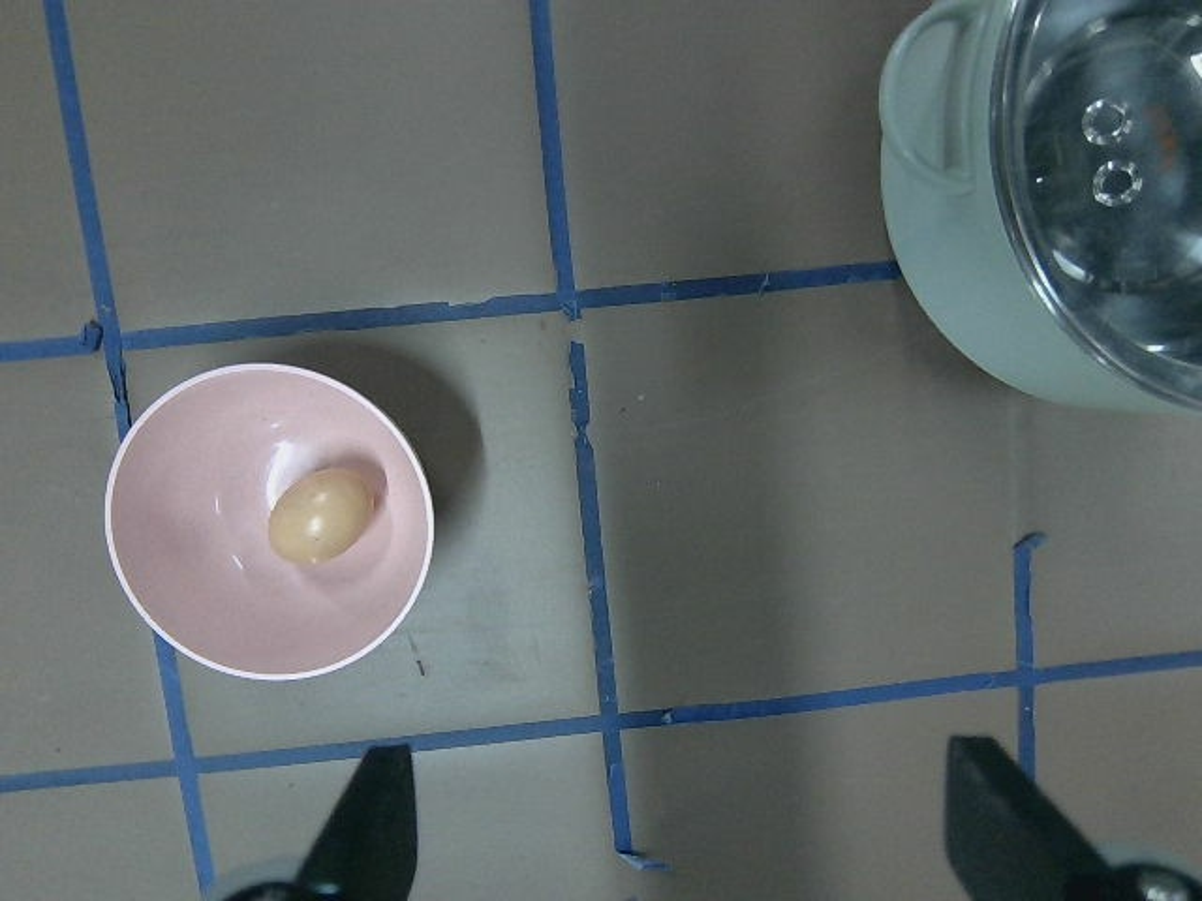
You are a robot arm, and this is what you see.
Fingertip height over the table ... 0.315 m
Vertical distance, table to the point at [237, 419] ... 0.020 m
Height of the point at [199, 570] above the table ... 0.028 m
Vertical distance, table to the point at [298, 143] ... 0.000 m
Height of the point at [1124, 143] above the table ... 0.046 m
